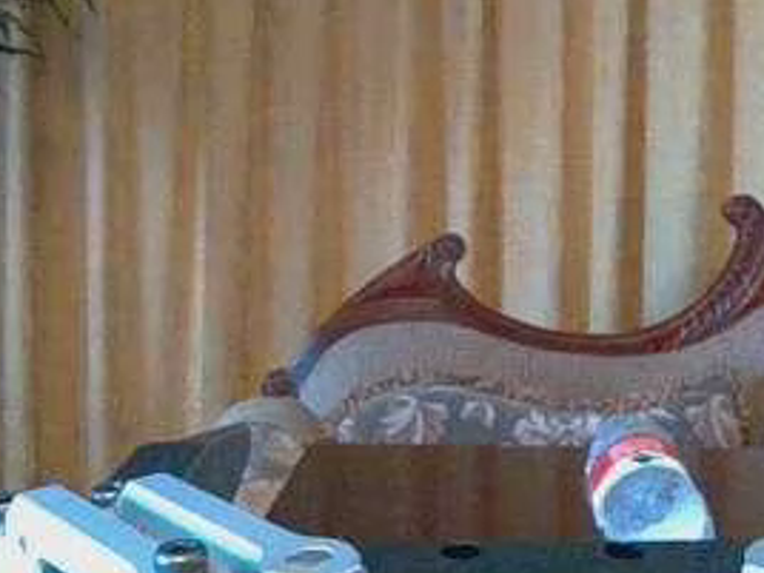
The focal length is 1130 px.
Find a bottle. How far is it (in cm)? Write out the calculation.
Location: (642, 491)
Edges: (587, 490), (691, 473)
Span in pixels = √((691 - 587)² + (490 - 473)²) = 105 px
Physical span ≈ 6.6 cm
Distance from the camera = focal length × physical span / span in pixels = 1130 × 6.6 / 105 = 71.0 cm
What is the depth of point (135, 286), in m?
2.67
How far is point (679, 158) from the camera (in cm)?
265.3
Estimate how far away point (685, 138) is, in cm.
265.1
